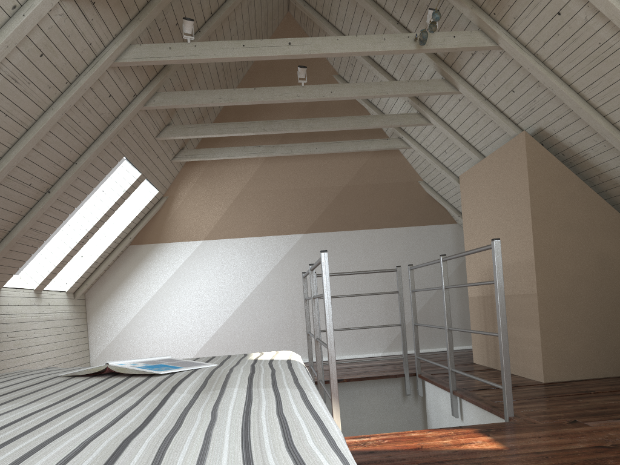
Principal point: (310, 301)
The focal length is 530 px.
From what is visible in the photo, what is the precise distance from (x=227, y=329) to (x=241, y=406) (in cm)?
466

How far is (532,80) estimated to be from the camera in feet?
9.59

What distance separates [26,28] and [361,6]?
2181 millimetres

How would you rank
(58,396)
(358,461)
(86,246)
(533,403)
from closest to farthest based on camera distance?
(58,396) → (358,461) → (533,403) → (86,246)

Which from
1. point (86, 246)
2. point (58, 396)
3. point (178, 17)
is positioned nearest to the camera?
point (58, 396)

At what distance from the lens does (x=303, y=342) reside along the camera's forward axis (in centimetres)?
537

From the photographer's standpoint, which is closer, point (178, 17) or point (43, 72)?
point (43, 72)

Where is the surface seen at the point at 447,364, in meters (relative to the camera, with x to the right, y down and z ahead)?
(1.14, 0.52, 4.41)

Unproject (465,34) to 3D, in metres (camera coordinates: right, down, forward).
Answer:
(0.82, -1.41, 2.81)

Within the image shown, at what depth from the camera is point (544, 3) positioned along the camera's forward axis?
2443 mm

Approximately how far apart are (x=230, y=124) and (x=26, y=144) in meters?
1.64

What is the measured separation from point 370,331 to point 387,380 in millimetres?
1082

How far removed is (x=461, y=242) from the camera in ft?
18.0

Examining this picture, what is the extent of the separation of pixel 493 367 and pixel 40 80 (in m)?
3.38

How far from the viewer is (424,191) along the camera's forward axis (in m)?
5.23

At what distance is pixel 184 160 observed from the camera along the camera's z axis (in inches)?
177

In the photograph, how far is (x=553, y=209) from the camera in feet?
10.7

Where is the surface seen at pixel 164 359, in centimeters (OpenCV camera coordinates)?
(-35, 14, 128)

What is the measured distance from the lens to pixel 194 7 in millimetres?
3006

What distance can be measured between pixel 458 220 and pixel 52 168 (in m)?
3.80

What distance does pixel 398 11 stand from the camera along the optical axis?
3230 millimetres

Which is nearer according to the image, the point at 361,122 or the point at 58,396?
the point at 58,396

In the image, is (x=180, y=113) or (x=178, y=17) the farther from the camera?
(x=180, y=113)
